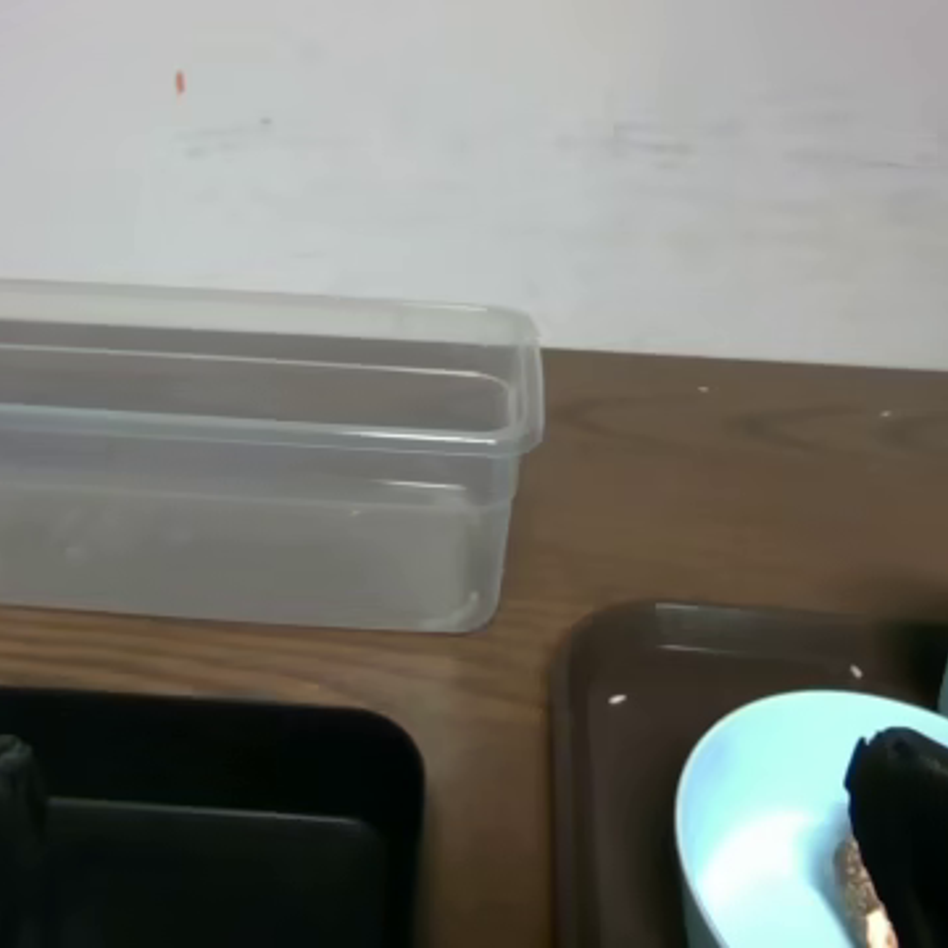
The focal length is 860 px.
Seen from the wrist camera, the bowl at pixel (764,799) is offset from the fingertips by 100 millimetres to the right.
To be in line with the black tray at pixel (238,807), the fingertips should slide 68 millimetres to the left.
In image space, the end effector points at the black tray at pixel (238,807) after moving down.
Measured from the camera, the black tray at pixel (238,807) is 275 millimetres away.
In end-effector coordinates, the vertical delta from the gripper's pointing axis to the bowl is 139 millimetres down.
